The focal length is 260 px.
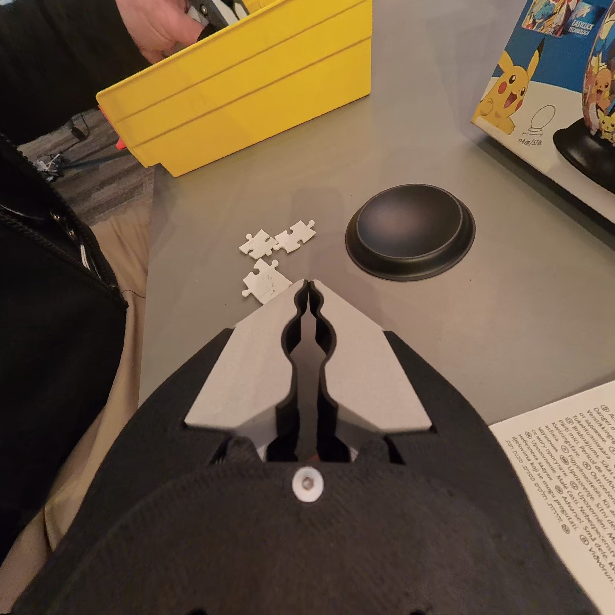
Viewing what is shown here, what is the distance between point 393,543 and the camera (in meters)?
0.043

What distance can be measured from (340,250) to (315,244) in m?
0.024

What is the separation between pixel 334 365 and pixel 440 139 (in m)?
0.255

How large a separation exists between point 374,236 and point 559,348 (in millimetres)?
123

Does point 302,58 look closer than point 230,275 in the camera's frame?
No

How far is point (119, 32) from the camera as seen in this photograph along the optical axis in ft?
0.965

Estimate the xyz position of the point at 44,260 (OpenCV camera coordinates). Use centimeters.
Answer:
(-20.2, -3.6, 19.8)

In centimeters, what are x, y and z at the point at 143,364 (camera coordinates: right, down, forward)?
(-13.2, 4.7, 20.9)

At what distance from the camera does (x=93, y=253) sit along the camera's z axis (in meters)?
0.252

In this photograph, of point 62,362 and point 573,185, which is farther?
point 62,362

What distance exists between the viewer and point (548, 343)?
0.138 metres

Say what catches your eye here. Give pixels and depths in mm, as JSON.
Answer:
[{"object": "yellow plastic storage bin", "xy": [253, 100], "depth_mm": 279}, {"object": "plain grey table", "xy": [432, 332], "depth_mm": 157}, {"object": "printed puzzle box", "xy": [519, 96], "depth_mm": 173}]

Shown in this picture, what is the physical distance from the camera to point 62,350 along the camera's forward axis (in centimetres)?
19.5

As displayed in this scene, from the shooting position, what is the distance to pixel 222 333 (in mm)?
94

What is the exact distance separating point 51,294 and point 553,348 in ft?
1.097

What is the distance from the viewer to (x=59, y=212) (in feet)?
0.791

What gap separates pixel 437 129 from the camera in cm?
24.1

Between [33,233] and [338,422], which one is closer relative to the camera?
[338,422]
